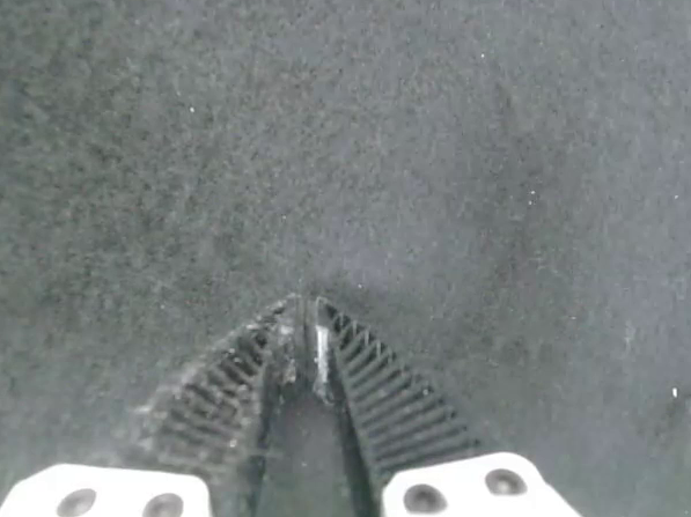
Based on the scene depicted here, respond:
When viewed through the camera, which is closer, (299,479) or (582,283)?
(299,479)

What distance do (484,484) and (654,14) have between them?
0.471ft

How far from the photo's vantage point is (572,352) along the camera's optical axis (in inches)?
5.60

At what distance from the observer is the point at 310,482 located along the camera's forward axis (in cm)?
12.0

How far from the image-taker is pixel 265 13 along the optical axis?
11.8 centimetres

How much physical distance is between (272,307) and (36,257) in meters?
0.05

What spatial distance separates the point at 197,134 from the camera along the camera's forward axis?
0.375 ft

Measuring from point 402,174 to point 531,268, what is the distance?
0.04 metres

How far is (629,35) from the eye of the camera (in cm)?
14.7

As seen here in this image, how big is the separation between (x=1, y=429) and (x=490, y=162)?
4.88 inches

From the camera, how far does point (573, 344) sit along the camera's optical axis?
142mm

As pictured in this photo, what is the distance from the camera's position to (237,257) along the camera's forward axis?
117mm

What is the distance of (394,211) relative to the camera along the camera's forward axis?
0.420ft

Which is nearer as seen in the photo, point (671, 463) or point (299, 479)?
point (299, 479)

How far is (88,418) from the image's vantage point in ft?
0.36

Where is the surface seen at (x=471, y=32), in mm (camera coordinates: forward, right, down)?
(133, 32, -58)

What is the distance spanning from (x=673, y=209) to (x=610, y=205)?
0.84 inches

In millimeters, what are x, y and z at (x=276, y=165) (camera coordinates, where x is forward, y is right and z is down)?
(119, -16, -21)

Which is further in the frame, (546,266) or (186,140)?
(546,266)

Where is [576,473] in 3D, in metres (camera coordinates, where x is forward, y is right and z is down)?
(0.144, 0.062, 0.058)

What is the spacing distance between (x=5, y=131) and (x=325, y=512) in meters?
0.11
